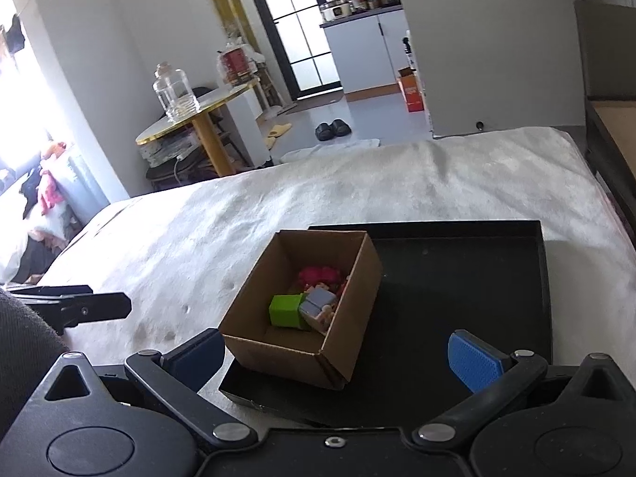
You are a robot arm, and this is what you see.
For the cardboard box at (306, 356) to end up where the black tray at (478, 278) is, the camera-frame move is 0.23 meters to the right, 0.07 meters up and 0.11 meters forward.
Compared with the green block at (285, 305), the black tray at (478, 278) sits to the right in the photo.
